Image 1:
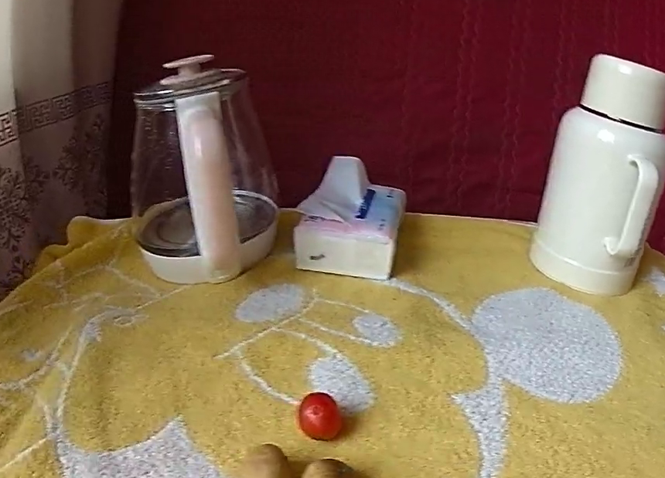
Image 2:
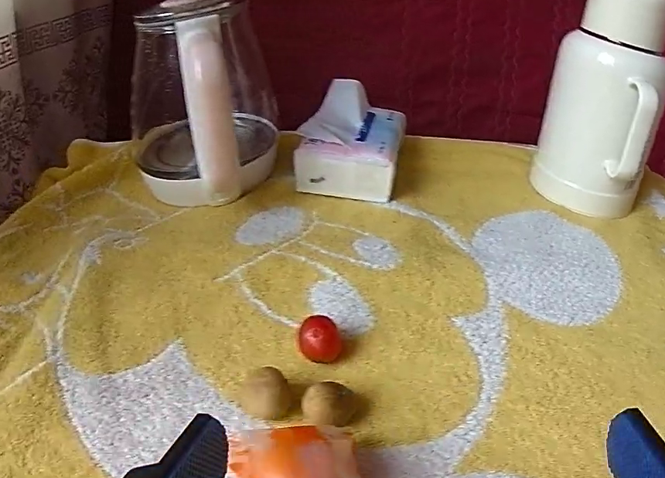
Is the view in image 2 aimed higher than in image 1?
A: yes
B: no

B: no

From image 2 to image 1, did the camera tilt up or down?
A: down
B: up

B: up

